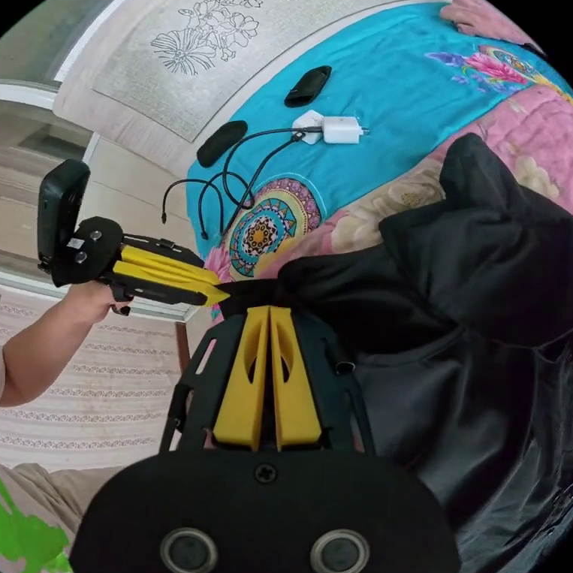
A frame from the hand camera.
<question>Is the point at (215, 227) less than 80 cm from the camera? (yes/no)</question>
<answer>Yes.</answer>
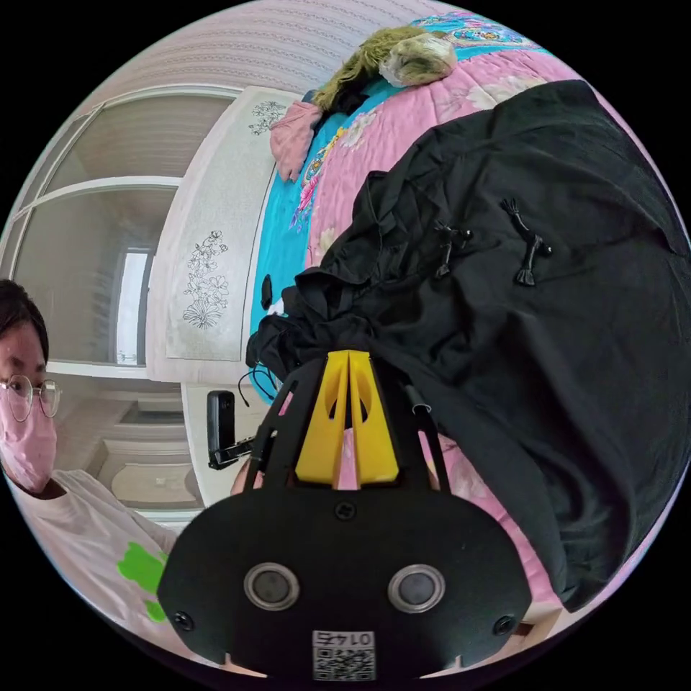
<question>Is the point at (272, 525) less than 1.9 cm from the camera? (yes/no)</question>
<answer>No.</answer>
